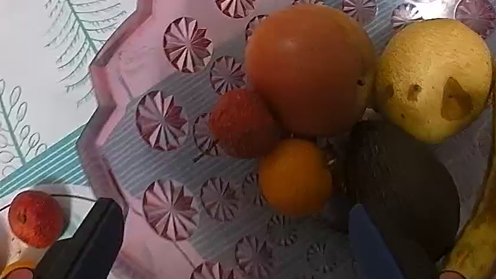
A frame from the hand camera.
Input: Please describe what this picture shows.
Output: The picture shows an assortment of fruit on a translucent pinkish tray with embossed patterns, with another dish of fruit at the lower left and two dark gripper fingers at the bottom.
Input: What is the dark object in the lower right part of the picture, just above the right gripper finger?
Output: A dark avocado.
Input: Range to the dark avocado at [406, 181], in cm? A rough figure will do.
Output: Approximately 15 centimeters.
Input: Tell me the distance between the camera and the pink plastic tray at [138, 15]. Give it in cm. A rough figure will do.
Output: Somewhere near 17 centimeters.
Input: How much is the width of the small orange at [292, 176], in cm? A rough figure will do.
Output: I'd say 4 centimeters.
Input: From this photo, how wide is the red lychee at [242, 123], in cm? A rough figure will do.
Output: Probably around 3 centimeters.
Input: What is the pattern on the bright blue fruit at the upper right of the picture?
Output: The fruit at the upper right is yellow rather than blue, and it has brown blemishes.
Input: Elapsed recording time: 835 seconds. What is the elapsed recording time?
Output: 835 seconds.
